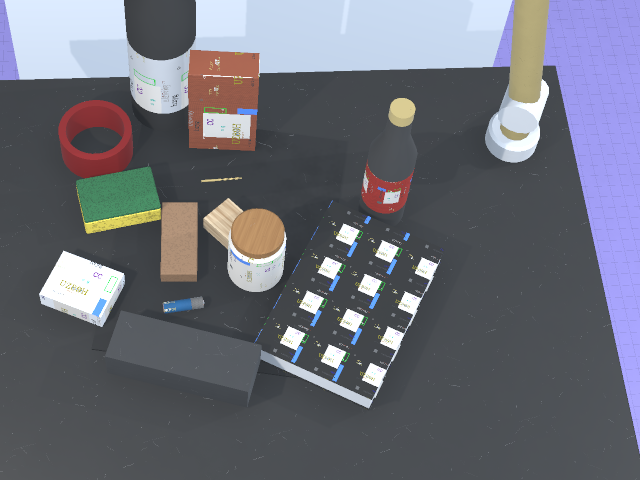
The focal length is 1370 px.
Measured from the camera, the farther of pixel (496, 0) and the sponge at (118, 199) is pixel (496, 0).
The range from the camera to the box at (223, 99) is 1.7 metres.
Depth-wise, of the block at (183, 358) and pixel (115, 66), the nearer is the block at (183, 358).
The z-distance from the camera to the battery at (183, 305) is 1.7 metres.
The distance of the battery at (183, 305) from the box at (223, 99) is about 0.3 metres.
